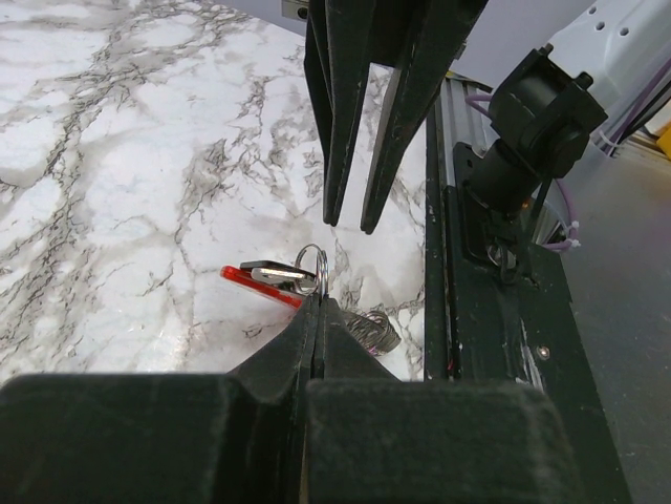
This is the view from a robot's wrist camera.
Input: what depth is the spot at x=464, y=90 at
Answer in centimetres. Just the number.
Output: 64.3
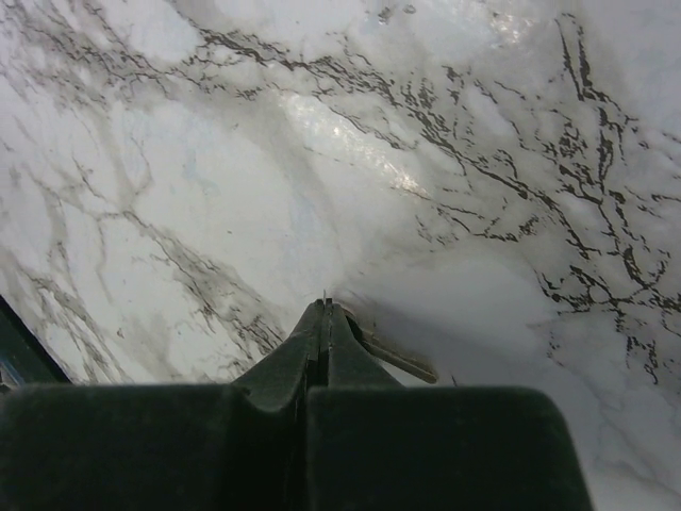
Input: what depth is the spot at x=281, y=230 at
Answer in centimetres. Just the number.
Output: 16.8
